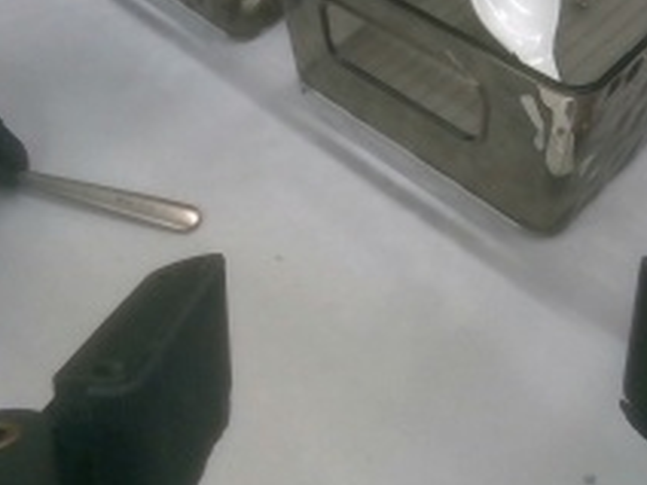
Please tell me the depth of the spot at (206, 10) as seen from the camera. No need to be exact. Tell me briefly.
Approximately 350mm.
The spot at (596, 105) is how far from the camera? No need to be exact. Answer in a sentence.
The spot at (596, 105) sits about 198mm away.
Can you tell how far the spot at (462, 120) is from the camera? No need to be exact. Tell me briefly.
290mm.
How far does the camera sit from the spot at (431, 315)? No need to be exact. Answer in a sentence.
The depth is 241mm.
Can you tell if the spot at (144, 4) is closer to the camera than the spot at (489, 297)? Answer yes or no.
no
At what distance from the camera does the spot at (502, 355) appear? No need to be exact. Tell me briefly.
About 228mm.
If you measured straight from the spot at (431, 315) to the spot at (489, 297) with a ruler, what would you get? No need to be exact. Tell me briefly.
23mm
